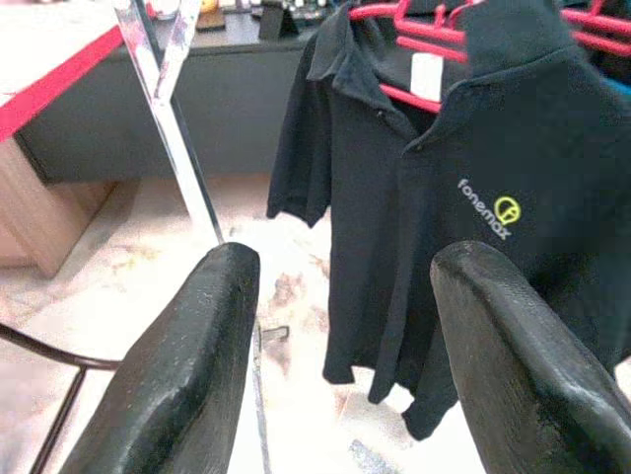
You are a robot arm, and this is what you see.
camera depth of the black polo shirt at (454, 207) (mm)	362
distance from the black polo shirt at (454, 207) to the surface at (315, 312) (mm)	641
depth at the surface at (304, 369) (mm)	851
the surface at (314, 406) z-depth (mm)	797
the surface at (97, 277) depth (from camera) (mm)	1066
